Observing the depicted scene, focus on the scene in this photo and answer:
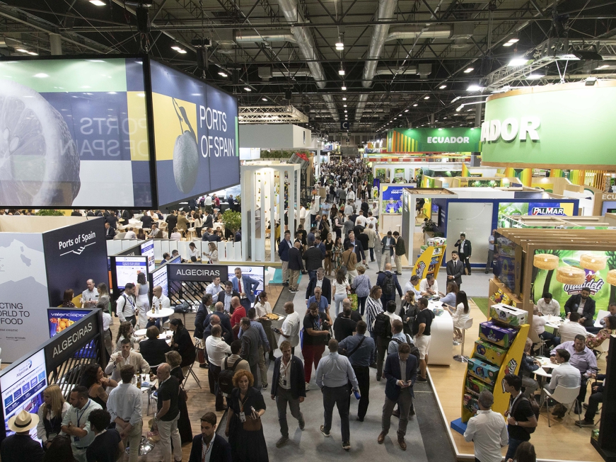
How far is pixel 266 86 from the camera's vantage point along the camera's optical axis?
20.5 m

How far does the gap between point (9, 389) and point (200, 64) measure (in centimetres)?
548

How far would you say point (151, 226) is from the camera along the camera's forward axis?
1522 cm

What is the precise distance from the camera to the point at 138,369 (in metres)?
5.16

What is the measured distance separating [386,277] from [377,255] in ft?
23.0

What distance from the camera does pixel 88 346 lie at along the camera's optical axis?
579cm

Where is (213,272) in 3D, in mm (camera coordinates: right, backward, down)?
(-1810, -8739, 788)

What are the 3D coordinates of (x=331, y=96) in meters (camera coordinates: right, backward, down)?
(1.28, -25.10, -7.41)

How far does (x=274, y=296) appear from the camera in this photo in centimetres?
1040

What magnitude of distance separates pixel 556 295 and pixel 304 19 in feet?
26.2

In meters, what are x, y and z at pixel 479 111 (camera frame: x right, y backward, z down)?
(8.55, -22.79, -5.97)

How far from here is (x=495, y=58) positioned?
1297 centimetres

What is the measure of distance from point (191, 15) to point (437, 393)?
431 inches

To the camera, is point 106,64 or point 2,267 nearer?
point 106,64

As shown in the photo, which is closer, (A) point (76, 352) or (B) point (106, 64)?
(B) point (106, 64)

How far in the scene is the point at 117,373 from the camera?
16.8 ft

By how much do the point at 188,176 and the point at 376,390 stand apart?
15.0ft

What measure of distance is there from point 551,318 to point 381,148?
33182 mm

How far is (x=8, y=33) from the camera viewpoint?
12370 mm

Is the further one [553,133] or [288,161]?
[288,161]

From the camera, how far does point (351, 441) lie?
5.23m

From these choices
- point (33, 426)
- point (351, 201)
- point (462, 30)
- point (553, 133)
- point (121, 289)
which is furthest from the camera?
point (351, 201)

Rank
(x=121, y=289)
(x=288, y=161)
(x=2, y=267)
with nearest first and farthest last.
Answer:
(x=2, y=267)
(x=121, y=289)
(x=288, y=161)
